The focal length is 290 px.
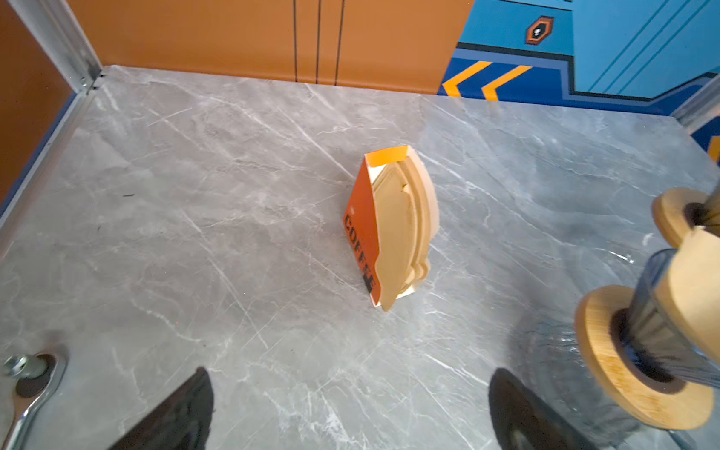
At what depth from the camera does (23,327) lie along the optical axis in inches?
10.27

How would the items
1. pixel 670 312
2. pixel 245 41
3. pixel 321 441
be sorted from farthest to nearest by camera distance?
1. pixel 245 41
2. pixel 321 441
3. pixel 670 312

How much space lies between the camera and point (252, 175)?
38.6 cm

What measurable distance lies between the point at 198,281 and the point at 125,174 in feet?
0.574

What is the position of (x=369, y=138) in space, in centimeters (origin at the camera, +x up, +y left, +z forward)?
(12.9, -1.3, 45.8)

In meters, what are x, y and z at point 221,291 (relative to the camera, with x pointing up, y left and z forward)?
(-0.067, 0.150, 0.307)

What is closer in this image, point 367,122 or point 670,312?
point 670,312

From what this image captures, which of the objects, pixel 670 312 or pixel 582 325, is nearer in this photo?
pixel 670 312

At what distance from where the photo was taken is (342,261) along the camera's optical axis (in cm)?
34.7

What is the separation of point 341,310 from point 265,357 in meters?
0.088

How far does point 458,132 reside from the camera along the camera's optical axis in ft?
1.649

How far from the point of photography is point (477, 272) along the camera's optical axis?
1.216 feet

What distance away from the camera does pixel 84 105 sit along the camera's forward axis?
397 mm

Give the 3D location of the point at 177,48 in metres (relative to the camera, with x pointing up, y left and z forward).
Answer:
(0.271, 0.300, 0.459)

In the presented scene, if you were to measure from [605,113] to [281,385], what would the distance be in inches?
30.24

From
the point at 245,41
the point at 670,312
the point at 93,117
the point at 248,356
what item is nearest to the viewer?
the point at 670,312

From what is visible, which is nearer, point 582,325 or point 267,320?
point 582,325

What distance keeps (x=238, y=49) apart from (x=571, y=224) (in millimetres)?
588

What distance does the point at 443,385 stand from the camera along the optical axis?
298mm

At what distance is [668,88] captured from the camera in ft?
2.051

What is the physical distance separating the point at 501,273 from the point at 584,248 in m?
0.148

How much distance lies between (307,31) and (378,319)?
1.407 ft

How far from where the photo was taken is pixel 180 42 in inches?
17.86
